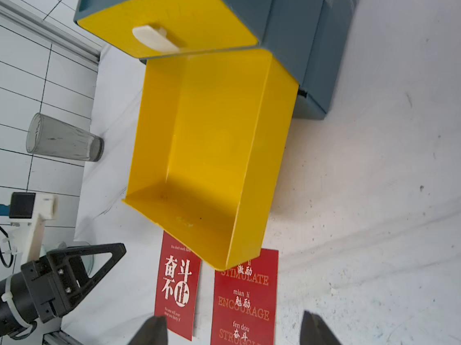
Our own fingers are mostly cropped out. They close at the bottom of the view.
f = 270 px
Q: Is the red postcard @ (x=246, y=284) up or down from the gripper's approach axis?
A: down
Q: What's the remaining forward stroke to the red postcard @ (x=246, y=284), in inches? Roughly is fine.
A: 8
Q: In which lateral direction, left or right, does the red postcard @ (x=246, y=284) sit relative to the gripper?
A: right
